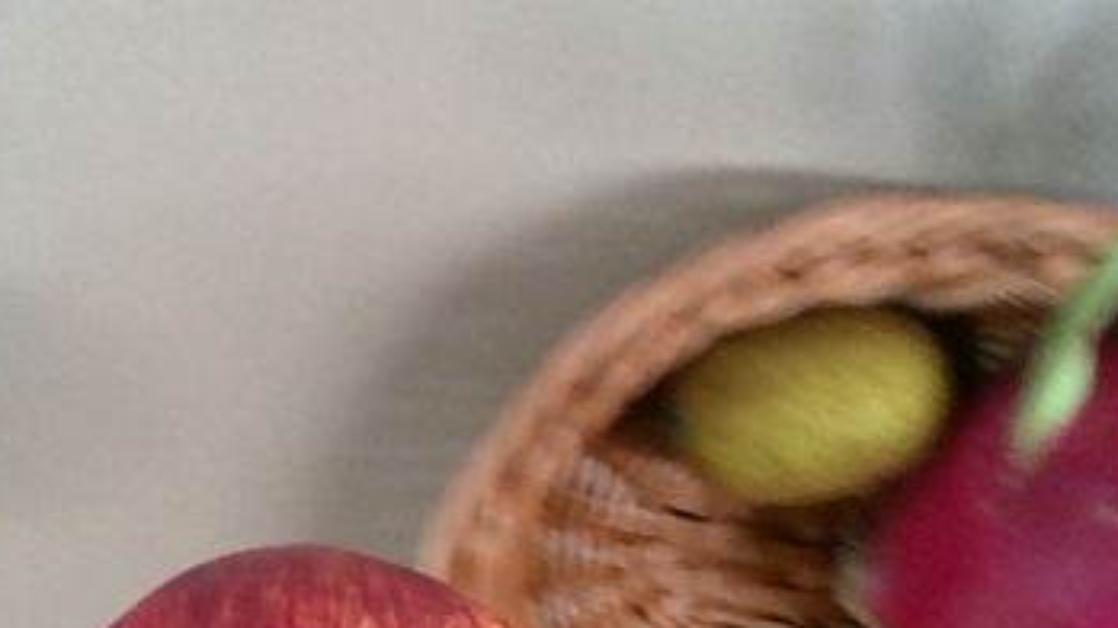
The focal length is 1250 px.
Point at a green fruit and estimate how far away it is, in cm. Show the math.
Position in the image: (812, 405)
Opposite edges: (686, 445), (950, 368)
Apparent size = √((950 - 686)² + (445 - 368)²) = 275 px
True size ≈ 6.5 cm
Distance from the camera = focal length · true size / apparent size = 1250 · 6.5 / 275 = 29.5 cm
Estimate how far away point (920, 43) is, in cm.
32.3
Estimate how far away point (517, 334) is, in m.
0.36
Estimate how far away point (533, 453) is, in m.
0.30
